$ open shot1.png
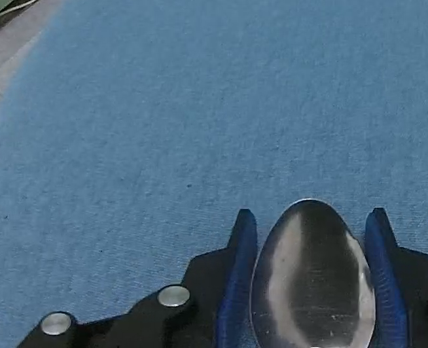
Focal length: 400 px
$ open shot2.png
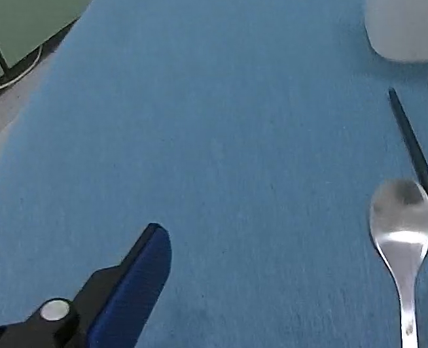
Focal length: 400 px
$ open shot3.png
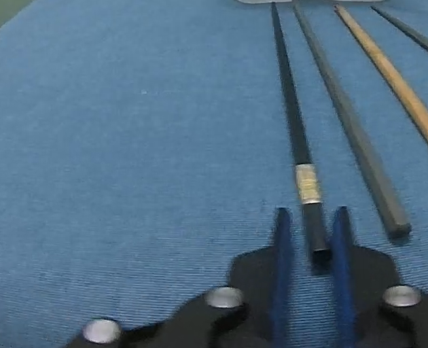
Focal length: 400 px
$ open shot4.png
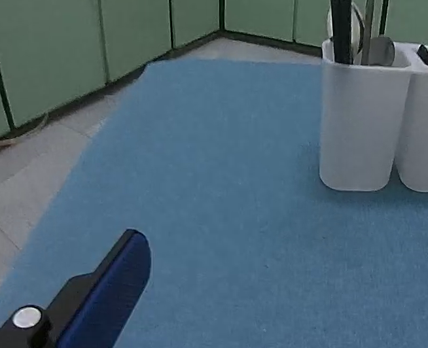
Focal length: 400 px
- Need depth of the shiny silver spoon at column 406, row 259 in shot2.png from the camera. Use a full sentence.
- Along the camera's viewing axis, the shiny silver spoon at column 406, row 259 in shot2.png is 14.3cm out.
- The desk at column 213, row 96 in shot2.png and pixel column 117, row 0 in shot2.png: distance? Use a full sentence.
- The 3D distance between the desk at column 213, row 96 in shot2.png and pixel column 117, row 0 in shot2.png comes to 18.8cm.
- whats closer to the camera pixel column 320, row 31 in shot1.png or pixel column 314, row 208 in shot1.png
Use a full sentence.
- Of pixel column 320, row 31 in shot1.png and pixel column 314, row 208 in shot1.png, the camera is closer to pixel column 314, row 208 in shot1.png.
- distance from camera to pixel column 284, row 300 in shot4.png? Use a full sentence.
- From the lens, pixel column 284, row 300 in shot4.png is about 26.3cm away.
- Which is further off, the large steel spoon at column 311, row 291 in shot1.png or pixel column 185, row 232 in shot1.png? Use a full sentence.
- Comparing how far the large steel spoon at column 311, row 291 in shot1.png and pixel column 185, row 232 in shot1.png are from the camera, the farther is pixel column 185, row 232 in shot1.png.
